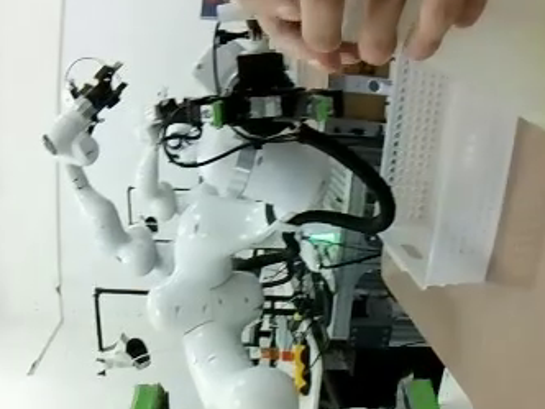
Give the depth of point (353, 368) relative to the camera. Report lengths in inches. 100.8 in
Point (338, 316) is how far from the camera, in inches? 77.4 in
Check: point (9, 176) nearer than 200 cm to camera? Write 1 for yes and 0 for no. 0
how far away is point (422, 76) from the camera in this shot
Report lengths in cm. 74.1 cm
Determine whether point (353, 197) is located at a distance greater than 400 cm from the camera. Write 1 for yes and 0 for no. 0
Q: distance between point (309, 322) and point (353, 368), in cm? 52.5 cm
